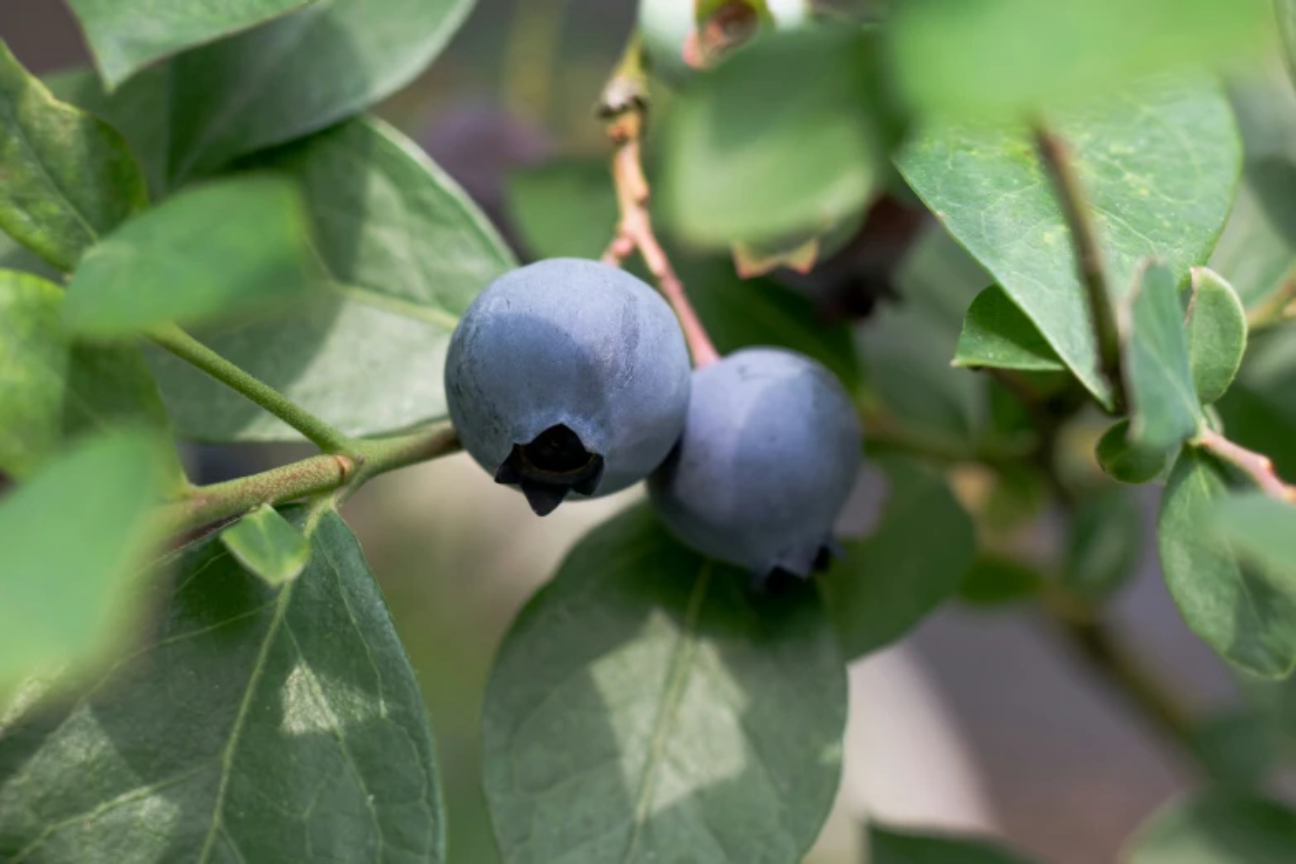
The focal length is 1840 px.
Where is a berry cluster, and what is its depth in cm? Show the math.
Position in the image: (651, 414)
Endpoints: (456, 331), (843, 500)
Apparent size = sqrt((843 - 456)^2 + (500 - 331)^2) = 422 px
Physical size: about 2.5 cm
Depth = focal length * physical size / apparent size = 1840 * 2.5 / 422 = 10.9 cm
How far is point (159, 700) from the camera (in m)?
0.11
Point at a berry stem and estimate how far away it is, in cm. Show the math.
Position in the image: (636, 194)
Endpoints: (633, 35), (696, 366)
Apparent size = sqrt((696 - 633)^2 + (366 - 35)^2) = 337 px
Physical size: about 2.4 cm
Depth = focal length * physical size / apparent size = 1840 * 2.4 / 337 = 13.1 cm
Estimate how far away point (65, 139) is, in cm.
11.4
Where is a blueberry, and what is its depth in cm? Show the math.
Position in the image: (568, 381)
Endpoints: (452, 411), (687, 351)
Apparent size = sqrt((687 - 452)^2 + (411 - 351)^2) = 243 px
Physical size: about 1.4 cm
Depth = focal length * physical size / apparent size = 1840 * 1.4 / 243 = 10.6 cm
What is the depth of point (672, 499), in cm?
11.8
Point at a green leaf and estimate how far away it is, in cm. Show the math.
Position in the image: (363, 298)
Endpoints: (250, 437), (442, 172)
Apparent size = sqrt((442 - 250)^2 + (437 - 172)^2) = 327 px
Physical size: about 2.4 cm
Depth = focal length * physical size / apparent size = 1840 * 2.4 / 327 = 13.5 cm
